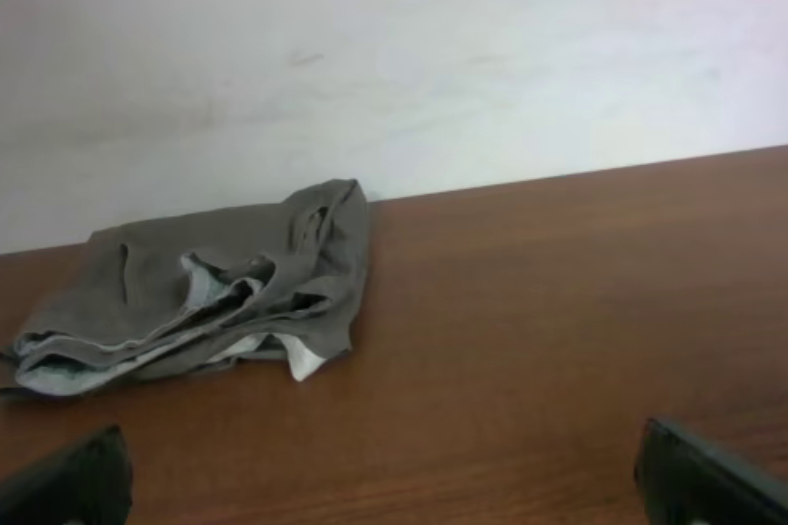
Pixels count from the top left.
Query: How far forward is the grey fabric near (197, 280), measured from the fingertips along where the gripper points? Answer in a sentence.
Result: In the gripper's forward direction, the gap from the tips to the grey fabric near (197, 280) measures 0.281 meters.
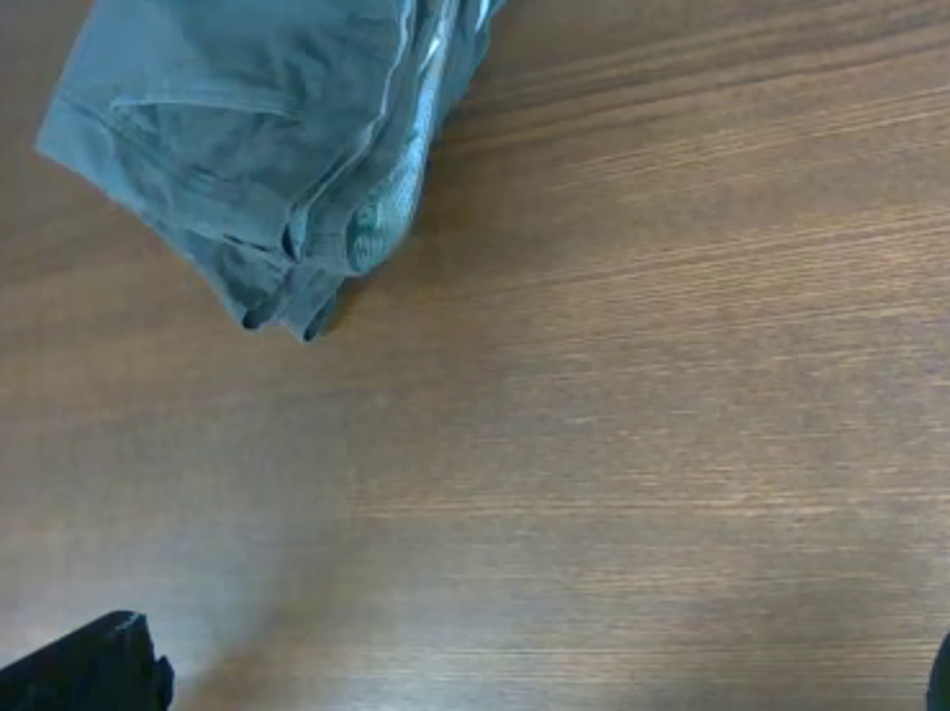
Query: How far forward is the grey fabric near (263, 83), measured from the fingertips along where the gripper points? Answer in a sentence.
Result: In the gripper's forward direction, the gap from the tips to the grey fabric near (263, 83) measures 0.367 meters.
